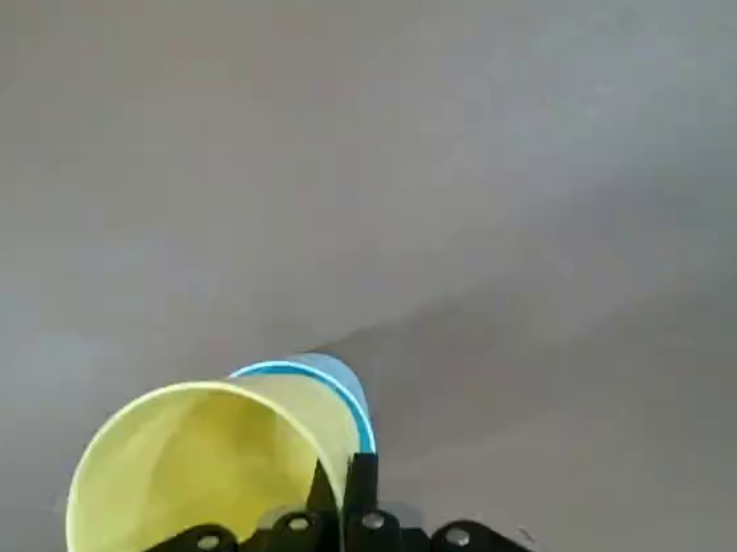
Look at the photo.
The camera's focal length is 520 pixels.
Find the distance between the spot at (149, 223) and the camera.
11.6 in
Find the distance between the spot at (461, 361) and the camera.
11.2 in
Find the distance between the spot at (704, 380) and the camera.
10.9 in
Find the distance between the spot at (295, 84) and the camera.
11.4 in
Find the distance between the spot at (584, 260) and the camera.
11.0 in
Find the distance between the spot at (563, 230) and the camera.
11.0 in
